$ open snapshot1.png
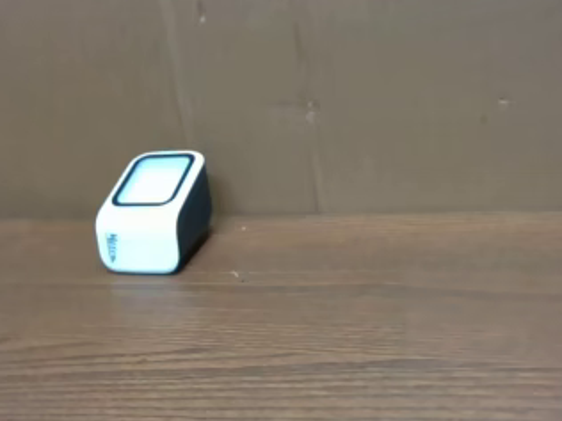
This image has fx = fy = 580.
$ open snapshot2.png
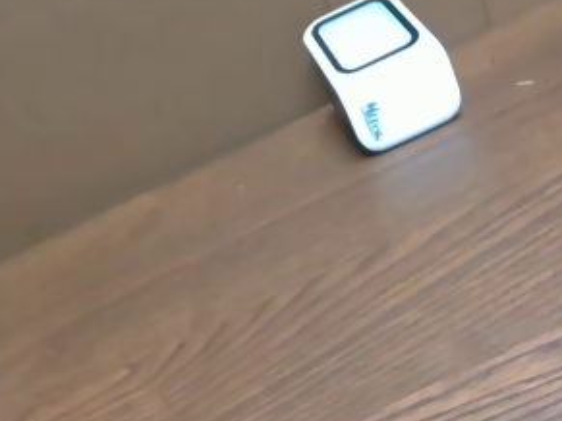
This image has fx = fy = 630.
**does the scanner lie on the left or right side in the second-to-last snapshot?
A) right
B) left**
B

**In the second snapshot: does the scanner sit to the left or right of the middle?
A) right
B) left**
A

